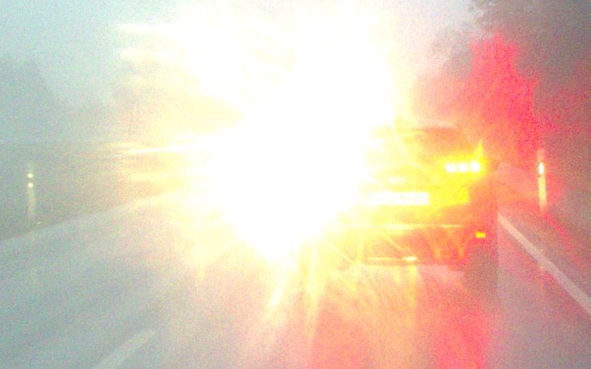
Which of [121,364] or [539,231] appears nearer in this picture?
[121,364]

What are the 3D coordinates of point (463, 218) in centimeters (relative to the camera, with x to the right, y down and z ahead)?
(140, 28, 2168)

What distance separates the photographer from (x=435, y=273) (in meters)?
22.0

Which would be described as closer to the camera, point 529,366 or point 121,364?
point 121,364

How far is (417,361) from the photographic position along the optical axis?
2172 centimetres

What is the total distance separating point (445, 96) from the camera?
21771 mm

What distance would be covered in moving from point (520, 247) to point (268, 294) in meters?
2.14

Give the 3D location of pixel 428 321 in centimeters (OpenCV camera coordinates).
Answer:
(112, 115, 2182)

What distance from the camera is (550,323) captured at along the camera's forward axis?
71.1ft

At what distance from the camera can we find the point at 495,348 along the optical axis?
2171 cm

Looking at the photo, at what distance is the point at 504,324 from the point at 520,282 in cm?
38

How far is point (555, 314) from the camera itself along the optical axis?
2167 centimetres

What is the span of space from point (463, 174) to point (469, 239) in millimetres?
543

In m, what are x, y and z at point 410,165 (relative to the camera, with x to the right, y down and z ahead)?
(0.96, -0.16, 21.71)

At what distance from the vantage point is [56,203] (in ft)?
144

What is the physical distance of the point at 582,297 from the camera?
21697 mm

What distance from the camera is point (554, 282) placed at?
21.8 metres

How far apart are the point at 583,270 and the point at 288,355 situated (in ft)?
8.44

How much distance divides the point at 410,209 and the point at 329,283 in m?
0.91

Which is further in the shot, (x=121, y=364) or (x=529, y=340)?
(x=529, y=340)

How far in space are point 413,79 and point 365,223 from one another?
1.26m
